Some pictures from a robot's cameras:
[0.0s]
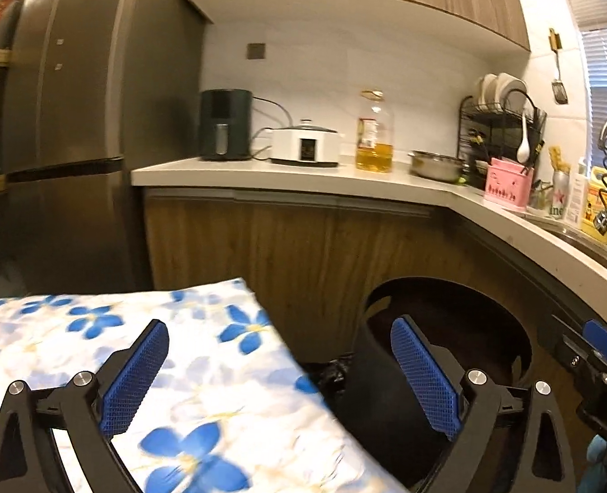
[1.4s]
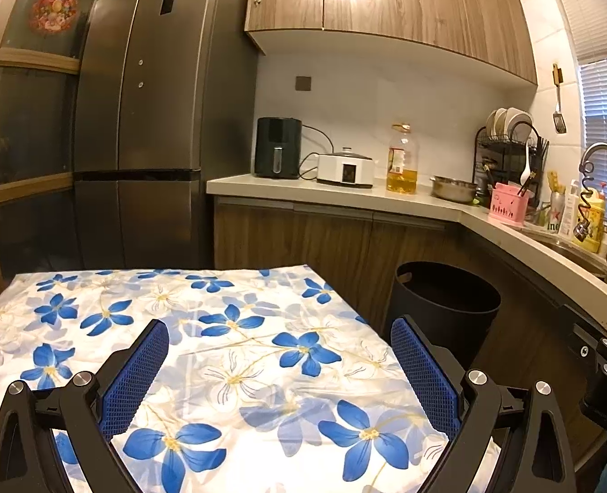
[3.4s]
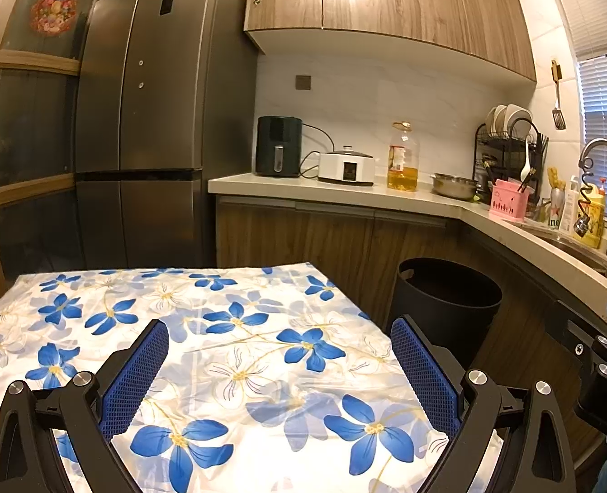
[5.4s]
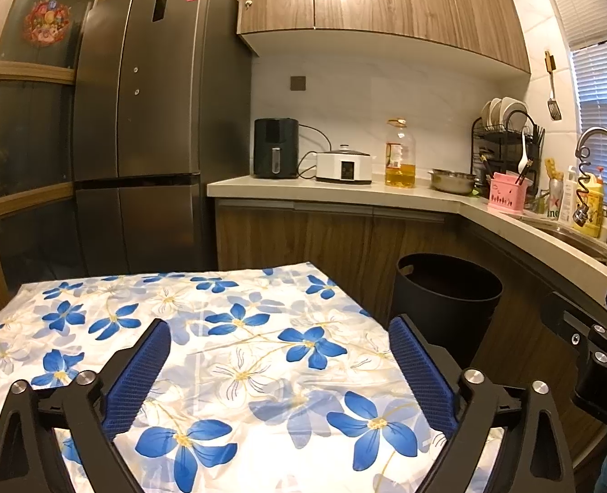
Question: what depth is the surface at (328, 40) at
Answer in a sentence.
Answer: It's 107.9 centimetres away.

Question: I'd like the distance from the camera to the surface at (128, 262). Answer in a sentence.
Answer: It's about 103.0 centimetres away.

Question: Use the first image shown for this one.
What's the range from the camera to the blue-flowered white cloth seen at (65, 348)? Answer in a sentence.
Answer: I'd estimate 23.1 centimetres.

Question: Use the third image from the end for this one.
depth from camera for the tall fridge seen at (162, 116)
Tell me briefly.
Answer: Maybe 81.4 centimetres.

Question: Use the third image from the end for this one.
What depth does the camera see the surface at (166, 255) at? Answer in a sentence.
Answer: Its depth is about 99.0 centimetres.

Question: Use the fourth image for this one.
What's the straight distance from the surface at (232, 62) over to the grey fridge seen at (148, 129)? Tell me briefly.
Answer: About 55.1 centimetres, straight-line.

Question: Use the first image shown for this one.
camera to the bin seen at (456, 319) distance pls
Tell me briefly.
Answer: Maybe 36.4 centimetres.

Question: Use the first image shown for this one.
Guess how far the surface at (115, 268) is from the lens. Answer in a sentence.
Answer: That's 72.8 centimetres.

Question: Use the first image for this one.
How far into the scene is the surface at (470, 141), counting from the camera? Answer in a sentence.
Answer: Its depth is about 113.5 centimetres.

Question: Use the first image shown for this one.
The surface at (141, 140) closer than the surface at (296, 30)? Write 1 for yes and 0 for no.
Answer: 1

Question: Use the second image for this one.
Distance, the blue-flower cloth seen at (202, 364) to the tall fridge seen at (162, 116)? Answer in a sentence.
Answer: They're about 88.4 centimetres apart.

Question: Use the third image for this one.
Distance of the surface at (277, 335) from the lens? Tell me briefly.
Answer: Maybe 38.6 centimetres.

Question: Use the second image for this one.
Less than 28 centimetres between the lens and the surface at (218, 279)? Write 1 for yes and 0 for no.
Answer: 0

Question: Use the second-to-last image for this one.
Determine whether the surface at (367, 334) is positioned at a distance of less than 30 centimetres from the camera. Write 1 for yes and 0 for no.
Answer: 0

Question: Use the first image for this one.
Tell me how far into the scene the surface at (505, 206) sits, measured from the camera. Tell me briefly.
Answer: About 65.9 centimetres.

